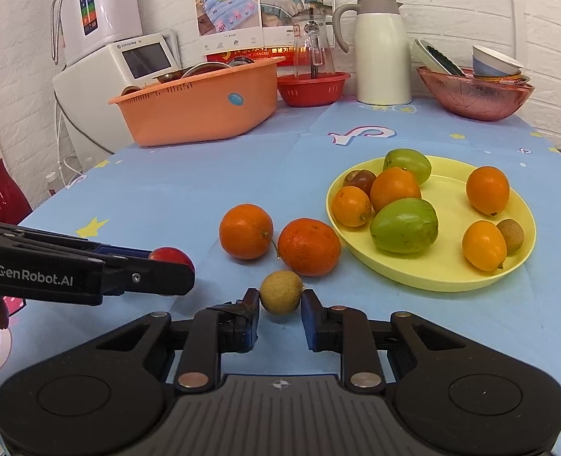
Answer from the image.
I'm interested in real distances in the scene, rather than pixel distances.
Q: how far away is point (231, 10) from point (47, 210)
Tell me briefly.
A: 66.4 centimeters or so.
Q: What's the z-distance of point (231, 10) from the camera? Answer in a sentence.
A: It's about 63.1 centimeters away.
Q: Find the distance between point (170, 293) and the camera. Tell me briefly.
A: Roughly 13.8 centimeters.
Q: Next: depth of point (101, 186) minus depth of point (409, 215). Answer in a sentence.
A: I'd say 23.2 centimeters.
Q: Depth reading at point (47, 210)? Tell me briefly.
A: Approximately 38.3 centimeters.
